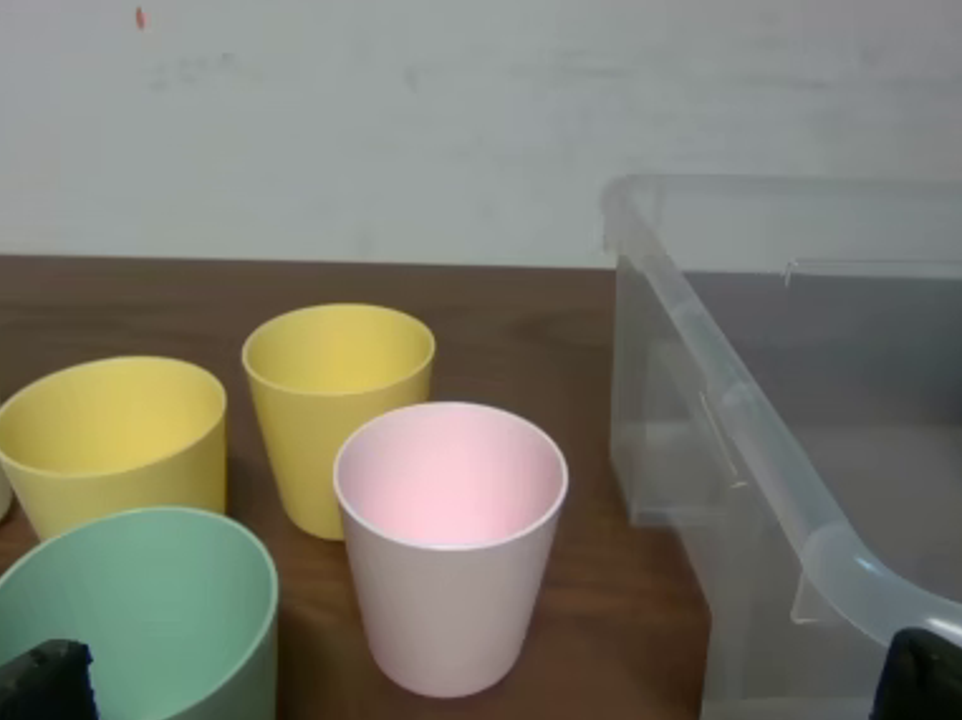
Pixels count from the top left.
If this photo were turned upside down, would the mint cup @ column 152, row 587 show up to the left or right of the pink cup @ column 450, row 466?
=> right
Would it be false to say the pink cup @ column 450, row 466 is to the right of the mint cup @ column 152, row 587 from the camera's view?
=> no
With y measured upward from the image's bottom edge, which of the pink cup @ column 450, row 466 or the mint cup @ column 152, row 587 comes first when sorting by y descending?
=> the pink cup
